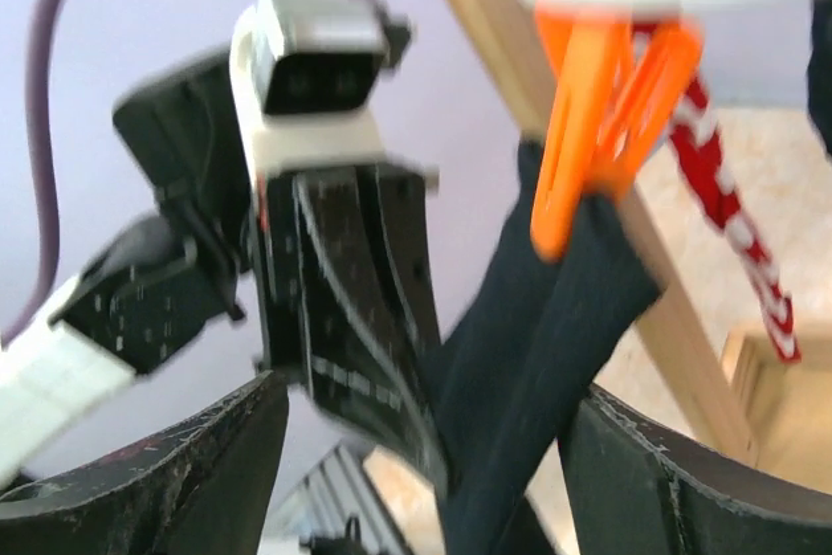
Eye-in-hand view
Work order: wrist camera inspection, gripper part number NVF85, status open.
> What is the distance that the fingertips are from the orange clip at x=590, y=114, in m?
0.076 meters
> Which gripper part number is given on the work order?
The gripper part number is NVF85.
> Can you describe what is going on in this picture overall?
A bright orange clip is at the top of a dark piece of cloth, with black gripper fingers reaching in from the bottom edge. A black and white robot arm is on the left, in front of a pale background. A wooden bar runs diagonally behind the cloth, and a red and white patterned item hangs to the right.
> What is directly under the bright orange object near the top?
A dark piece of cloth
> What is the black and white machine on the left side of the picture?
A robot arm
